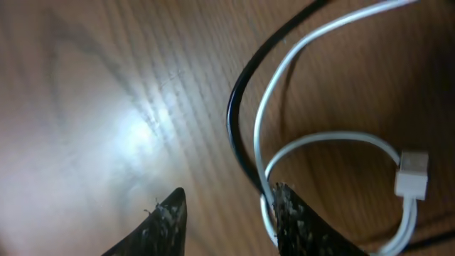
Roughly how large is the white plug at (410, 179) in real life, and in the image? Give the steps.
Actual size ≈ 3.0 cm
Edge pixels: (409, 197), (414, 150)
Size in the image = √((414 - 409)² + (197 - 150)²) = 47 px
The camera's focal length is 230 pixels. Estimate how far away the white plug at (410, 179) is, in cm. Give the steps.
Distance = focal length · actual size / size in the image = 230 · 3.0 / 47 = 14.7 cm
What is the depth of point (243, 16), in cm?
13.4
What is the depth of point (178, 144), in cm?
15.7
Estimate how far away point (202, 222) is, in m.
0.168
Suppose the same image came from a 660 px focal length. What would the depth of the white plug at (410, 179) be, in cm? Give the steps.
Distance = focal length · actual size / size in the image = 660 · 3.0 / 47 = 42.1 cm
